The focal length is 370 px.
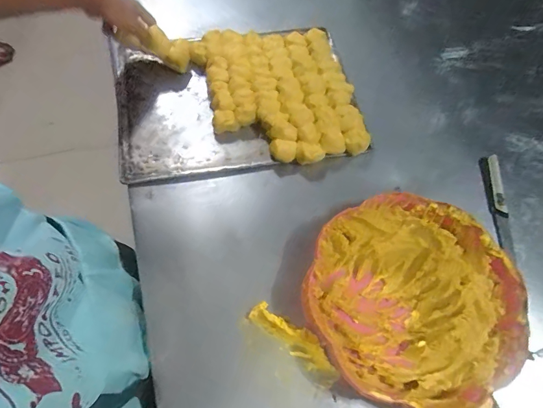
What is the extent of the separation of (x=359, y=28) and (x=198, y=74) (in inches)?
20.23

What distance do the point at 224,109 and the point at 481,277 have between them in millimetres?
507

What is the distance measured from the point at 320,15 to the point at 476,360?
3.503ft

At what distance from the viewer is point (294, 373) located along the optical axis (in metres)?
0.512

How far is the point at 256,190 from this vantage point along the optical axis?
0.632 meters

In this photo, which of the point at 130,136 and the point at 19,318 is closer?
the point at 19,318

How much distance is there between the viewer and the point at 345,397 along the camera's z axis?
49.8 centimetres

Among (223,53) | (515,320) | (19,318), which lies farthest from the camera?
(223,53)

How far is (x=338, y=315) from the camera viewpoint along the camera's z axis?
1.753 ft

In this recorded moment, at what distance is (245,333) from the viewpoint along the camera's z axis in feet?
1.763

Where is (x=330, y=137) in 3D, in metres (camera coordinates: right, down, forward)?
(0.105, -0.120, 0.659)

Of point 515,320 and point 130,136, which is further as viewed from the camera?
point 130,136

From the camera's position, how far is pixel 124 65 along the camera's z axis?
723 millimetres

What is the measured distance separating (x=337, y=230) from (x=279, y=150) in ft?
0.596

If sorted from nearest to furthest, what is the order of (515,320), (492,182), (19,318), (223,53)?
(19,318) → (515,320) → (492,182) → (223,53)

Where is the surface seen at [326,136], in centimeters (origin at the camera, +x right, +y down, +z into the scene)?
(9.8, -12.1, 65.7)

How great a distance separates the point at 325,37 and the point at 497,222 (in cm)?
49.6

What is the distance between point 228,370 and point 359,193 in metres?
0.348

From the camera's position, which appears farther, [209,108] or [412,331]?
[209,108]

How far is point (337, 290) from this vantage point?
55.1 cm

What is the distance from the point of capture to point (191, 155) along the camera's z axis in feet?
2.158

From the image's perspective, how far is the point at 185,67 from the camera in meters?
0.734

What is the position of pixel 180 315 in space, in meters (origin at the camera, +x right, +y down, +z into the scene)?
(-0.142, 0.173, 0.561)
